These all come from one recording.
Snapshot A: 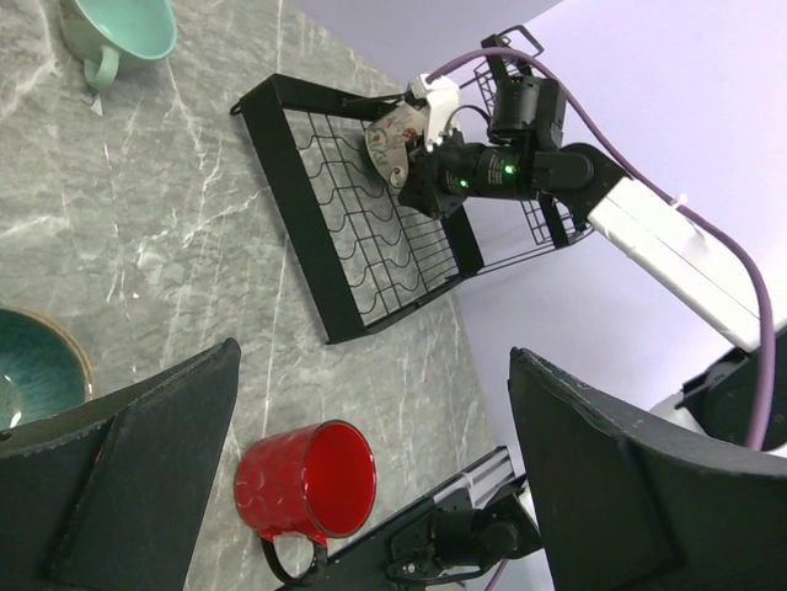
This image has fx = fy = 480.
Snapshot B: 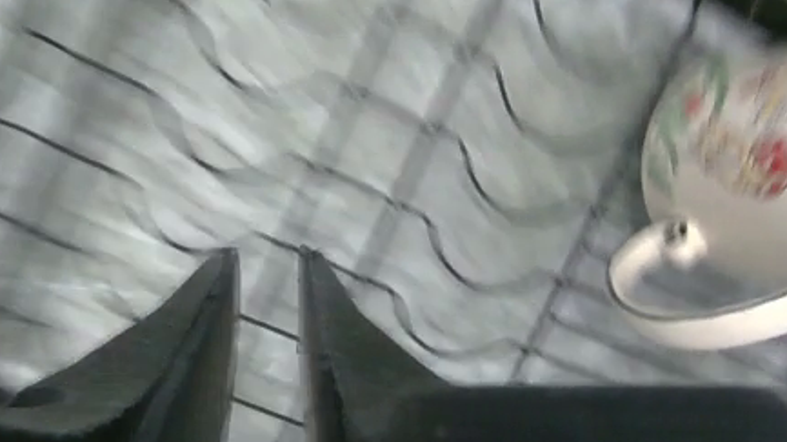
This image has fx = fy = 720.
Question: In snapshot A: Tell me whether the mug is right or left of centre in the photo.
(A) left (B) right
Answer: A

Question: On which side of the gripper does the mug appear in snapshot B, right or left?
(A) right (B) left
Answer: A

